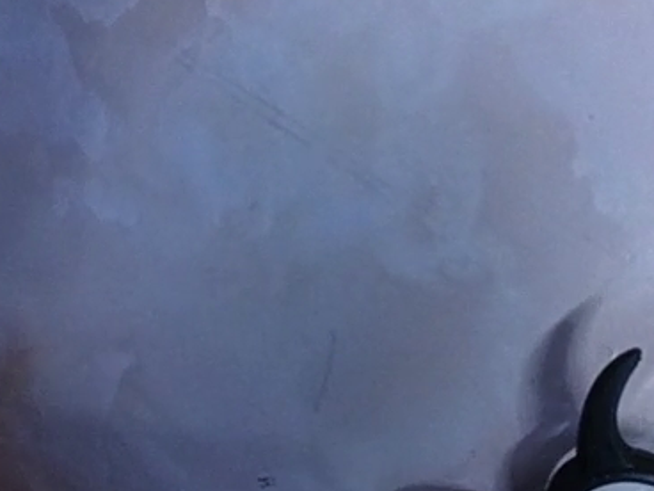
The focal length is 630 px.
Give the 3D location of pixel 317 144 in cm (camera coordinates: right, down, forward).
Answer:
(-0.1, -1.3, 8.0)

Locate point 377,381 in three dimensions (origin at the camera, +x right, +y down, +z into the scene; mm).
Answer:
(7, 19, 87)

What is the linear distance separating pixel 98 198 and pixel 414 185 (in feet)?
0.15

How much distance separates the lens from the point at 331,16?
0.246 ft

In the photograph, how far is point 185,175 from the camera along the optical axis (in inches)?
3.34

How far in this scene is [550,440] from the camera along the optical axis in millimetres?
84

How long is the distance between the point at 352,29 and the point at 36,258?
6.1 cm

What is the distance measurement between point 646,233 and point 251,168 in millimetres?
52

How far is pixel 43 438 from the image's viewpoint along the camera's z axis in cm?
10.5

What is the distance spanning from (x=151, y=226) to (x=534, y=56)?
0.185ft

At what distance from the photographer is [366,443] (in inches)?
3.54

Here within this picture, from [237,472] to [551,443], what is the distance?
49 mm

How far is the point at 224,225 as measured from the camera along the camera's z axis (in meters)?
0.09

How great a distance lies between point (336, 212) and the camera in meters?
0.08

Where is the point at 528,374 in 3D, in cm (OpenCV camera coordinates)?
(2.7, 1.8, 8.2)

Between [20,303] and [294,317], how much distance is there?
0.159 feet

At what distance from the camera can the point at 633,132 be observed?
0.231 ft

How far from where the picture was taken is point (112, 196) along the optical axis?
8.8 cm

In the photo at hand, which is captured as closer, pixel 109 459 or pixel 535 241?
pixel 535 241

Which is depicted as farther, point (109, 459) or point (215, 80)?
point (109, 459)

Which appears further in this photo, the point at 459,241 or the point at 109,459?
the point at 109,459
